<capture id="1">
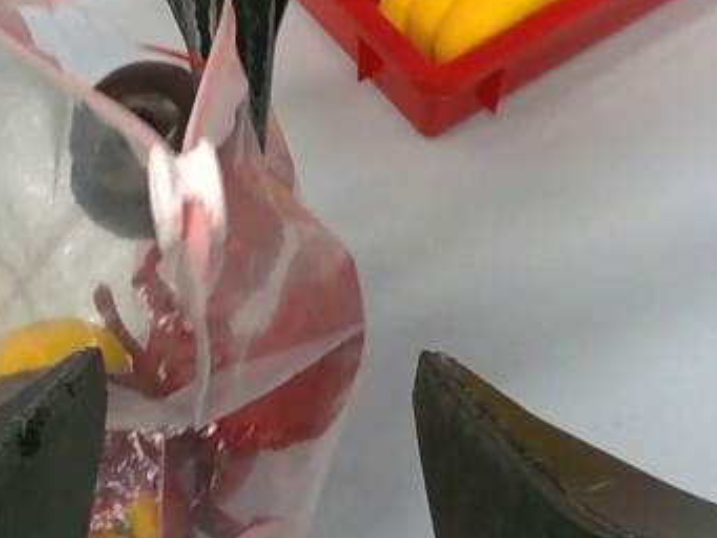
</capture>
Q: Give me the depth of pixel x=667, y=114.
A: 527 millimeters
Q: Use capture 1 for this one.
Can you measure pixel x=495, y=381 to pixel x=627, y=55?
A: 242 millimeters
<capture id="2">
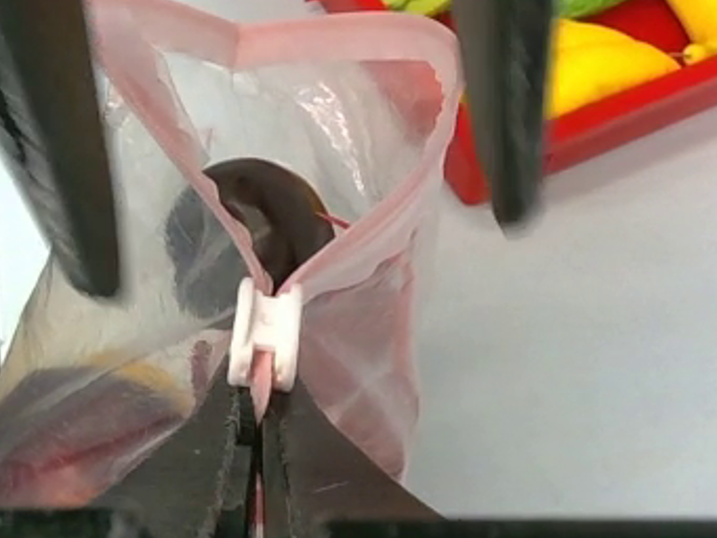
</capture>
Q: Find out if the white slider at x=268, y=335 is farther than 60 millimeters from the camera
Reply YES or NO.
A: YES
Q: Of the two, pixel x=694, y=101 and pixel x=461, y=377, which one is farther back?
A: pixel x=694, y=101
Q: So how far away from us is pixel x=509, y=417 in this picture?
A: 471 millimeters
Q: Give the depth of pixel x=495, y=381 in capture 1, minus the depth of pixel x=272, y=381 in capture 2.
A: 322 millimeters
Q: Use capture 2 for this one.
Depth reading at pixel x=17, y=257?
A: 492 millimeters
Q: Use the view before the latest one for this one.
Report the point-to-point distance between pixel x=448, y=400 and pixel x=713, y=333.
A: 374 millimeters
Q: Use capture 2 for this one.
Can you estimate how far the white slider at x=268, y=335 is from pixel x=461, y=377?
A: 361 millimeters
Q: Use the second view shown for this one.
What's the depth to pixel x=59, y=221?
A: 109 millimeters
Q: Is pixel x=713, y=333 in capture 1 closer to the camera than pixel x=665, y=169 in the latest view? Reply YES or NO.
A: YES
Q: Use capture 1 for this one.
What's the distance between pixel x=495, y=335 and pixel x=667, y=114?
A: 186 millimeters
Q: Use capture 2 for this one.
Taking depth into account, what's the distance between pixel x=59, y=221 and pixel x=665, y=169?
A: 520 millimeters
